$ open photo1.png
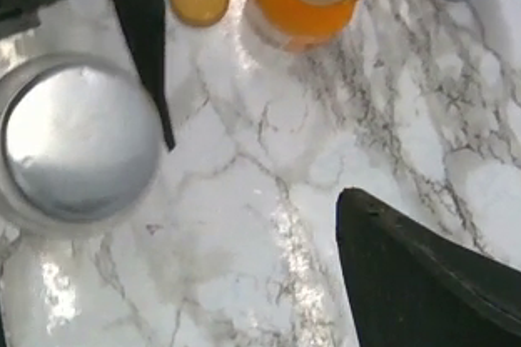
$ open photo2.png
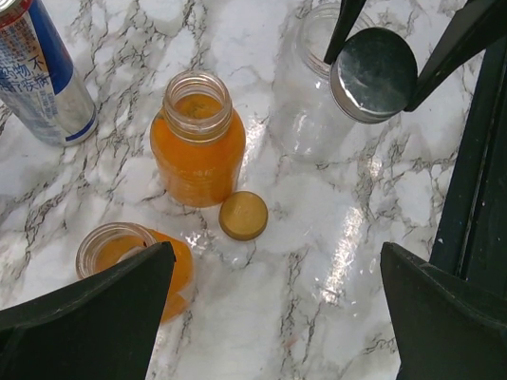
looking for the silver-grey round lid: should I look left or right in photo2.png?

Right.

